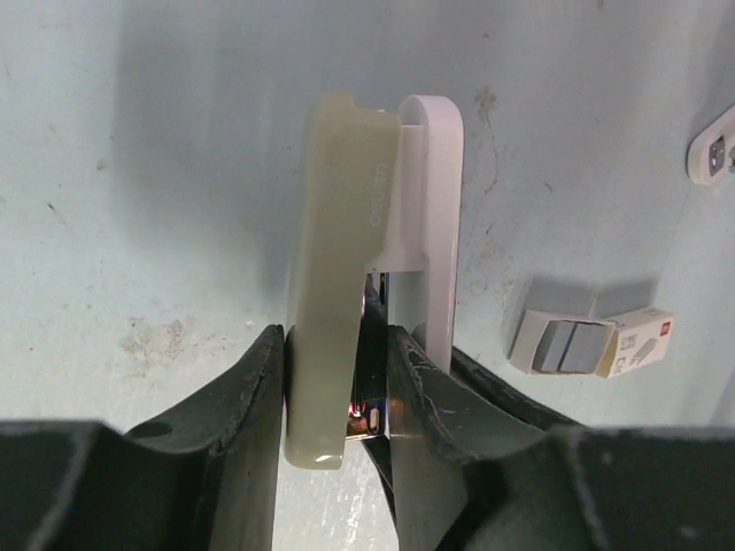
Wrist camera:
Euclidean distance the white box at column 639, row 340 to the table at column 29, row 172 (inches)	11.4
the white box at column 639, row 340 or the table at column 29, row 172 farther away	white box
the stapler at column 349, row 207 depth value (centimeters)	11.8
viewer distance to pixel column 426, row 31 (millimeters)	170
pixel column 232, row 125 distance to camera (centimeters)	14.6
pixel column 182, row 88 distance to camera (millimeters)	135
